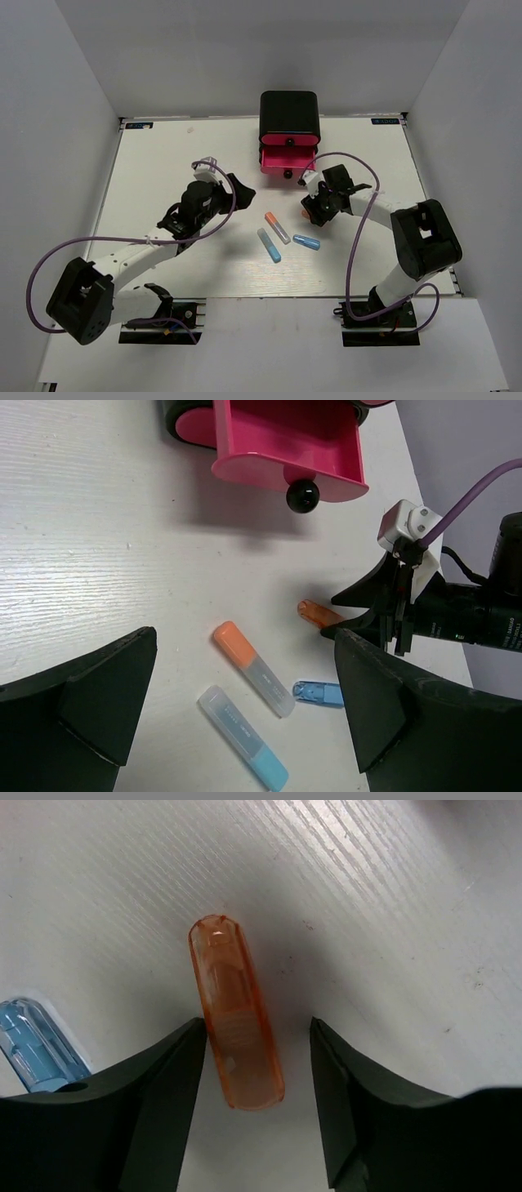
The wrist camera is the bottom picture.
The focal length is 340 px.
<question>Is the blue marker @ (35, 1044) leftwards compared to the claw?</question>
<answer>yes</answer>
